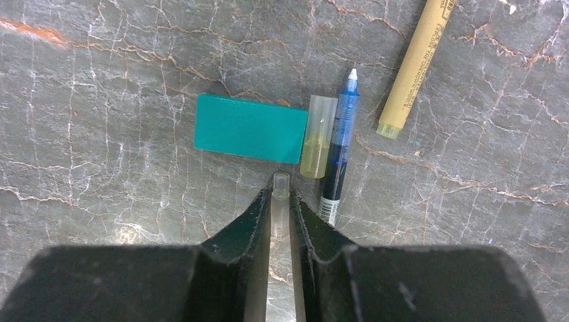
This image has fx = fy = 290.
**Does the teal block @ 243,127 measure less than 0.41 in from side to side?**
nope

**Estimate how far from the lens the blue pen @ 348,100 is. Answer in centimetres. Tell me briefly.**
The depth of the blue pen @ 348,100 is 13 cm.

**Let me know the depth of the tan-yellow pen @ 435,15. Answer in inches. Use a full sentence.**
The tan-yellow pen @ 435,15 lies at roughly 5 in from the camera.

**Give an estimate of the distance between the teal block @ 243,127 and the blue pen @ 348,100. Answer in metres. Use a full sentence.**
The vector from the teal block @ 243,127 to the blue pen @ 348,100 has a length of 0.05 m.

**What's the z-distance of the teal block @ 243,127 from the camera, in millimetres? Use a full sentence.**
The distance between the lens and the teal block @ 243,127 is 131 mm.

